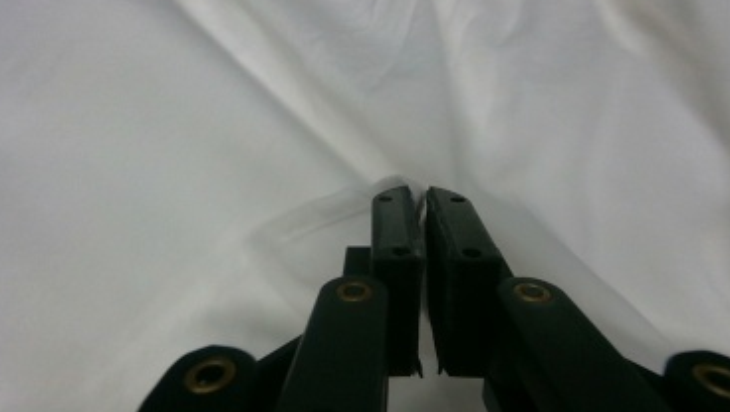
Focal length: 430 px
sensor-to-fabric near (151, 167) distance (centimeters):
16.5
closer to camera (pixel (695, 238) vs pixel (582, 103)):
pixel (695, 238)
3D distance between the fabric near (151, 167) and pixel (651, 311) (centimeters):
18.3
